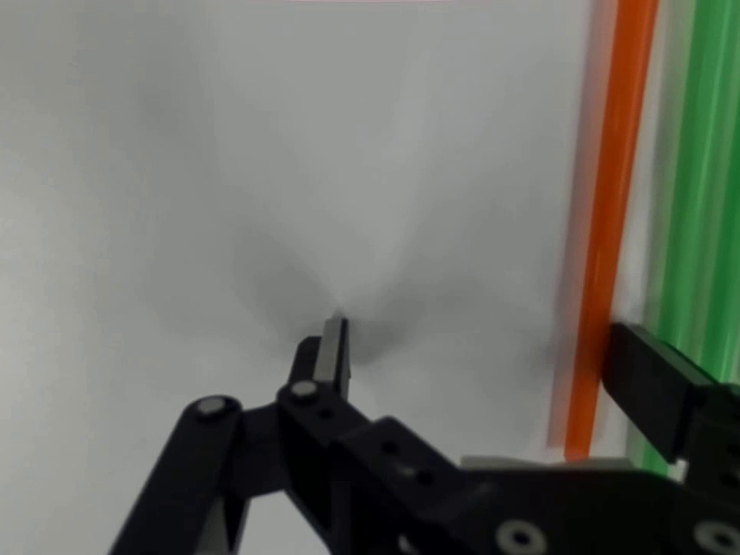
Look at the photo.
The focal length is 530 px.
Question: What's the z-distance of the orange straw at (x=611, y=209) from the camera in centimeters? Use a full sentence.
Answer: In camera coordinates, the orange straw at (x=611, y=209) has a depth of 13.7 centimetres.

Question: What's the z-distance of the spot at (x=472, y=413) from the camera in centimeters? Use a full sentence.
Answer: In camera coordinates, the spot at (x=472, y=413) has a depth of 17.2 centimetres.

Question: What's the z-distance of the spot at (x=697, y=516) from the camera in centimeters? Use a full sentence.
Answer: In camera coordinates, the spot at (x=697, y=516) has a depth of 7.2 centimetres.

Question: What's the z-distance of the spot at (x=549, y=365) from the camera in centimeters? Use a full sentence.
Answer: In camera coordinates, the spot at (x=549, y=365) has a depth of 16.3 centimetres.

